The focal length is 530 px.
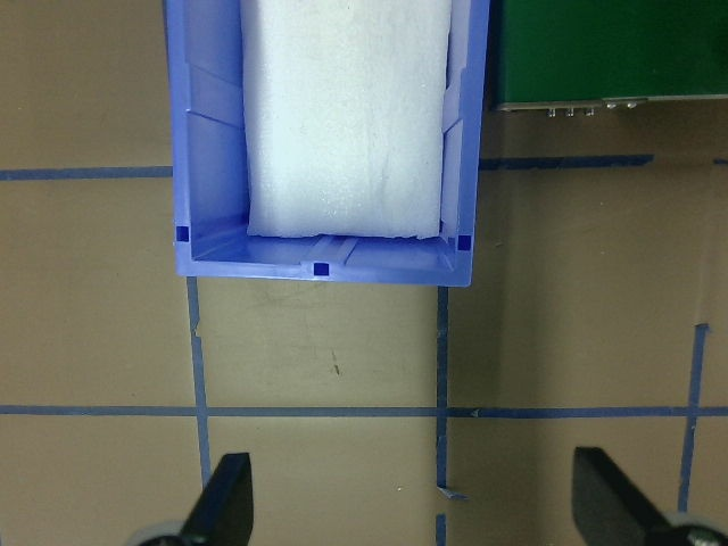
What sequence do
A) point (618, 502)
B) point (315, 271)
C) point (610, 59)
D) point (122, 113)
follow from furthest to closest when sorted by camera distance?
point (122, 113) → point (610, 59) → point (315, 271) → point (618, 502)

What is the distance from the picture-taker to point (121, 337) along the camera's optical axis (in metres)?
0.514

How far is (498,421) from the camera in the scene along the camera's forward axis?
1.717ft

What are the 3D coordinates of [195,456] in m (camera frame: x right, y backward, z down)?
(-0.177, -0.536, 0.188)

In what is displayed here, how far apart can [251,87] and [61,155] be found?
198 millimetres

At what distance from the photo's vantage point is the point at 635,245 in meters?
0.489

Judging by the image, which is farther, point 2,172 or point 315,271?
point 2,172

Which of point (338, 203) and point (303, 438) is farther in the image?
point (303, 438)

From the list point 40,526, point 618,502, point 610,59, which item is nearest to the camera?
point 618,502

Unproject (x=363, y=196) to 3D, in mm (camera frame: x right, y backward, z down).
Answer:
(-5, -449, -65)

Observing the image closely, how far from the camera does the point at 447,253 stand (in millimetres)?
394

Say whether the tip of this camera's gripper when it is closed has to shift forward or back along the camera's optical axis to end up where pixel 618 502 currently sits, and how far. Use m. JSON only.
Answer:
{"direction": "back", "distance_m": 0.042}

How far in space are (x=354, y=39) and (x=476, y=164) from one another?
157mm

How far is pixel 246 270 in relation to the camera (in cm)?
35.8

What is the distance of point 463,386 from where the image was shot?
0.517 meters

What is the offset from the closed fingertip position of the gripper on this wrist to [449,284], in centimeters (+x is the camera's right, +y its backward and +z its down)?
(4.4, -20.2, -5.0)

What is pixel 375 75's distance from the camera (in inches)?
16.93

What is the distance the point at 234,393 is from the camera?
0.523m

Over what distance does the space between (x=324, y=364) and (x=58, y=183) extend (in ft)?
0.989

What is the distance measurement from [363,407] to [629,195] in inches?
12.66

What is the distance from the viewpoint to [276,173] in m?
0.446

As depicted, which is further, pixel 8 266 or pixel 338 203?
pixel 8 266

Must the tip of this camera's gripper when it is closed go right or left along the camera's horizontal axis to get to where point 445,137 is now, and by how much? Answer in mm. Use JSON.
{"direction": "right", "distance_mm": 51}

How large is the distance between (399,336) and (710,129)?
0.337m

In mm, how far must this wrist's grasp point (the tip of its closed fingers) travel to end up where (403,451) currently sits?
390

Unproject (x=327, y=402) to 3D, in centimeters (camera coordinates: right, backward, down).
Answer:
(-4.2, -52.3, 12.9)

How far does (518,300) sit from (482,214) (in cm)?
9.0
